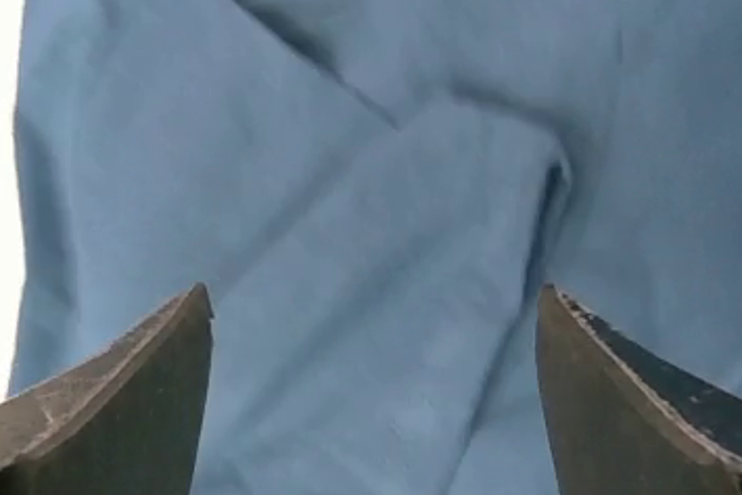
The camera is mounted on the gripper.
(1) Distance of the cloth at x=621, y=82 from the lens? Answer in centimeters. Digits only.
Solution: 20.3
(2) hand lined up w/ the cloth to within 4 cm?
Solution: Nope
